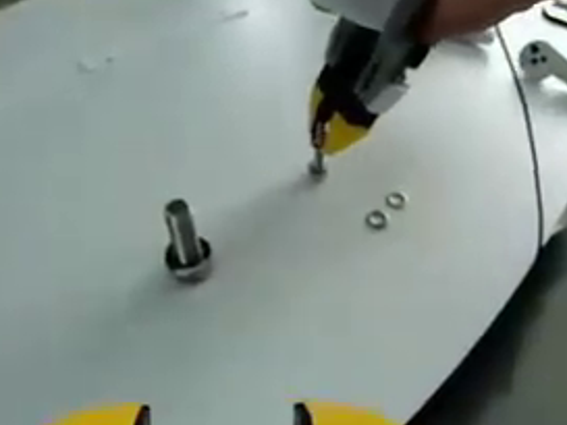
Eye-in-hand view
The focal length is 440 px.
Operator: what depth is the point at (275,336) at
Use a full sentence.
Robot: The point at (275,336) sits 29.3cm from the camera.
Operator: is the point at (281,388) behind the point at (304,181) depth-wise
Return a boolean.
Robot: False
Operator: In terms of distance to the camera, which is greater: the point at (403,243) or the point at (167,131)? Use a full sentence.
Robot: Of the point at (403,243) and the point at (167,131), the one farther from the camera is the point at (167,131).
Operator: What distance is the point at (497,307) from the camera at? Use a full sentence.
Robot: The camera's distance to the point at (497,307) comes out to 30.6cm.
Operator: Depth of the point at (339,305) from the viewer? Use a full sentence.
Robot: By my estimate, the point at (339,305) is 31.0cm from the camera.
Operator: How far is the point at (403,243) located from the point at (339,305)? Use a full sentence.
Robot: Taking depth into account, the point at (403,243) and the point at (339,305) are 8.1cm apart.
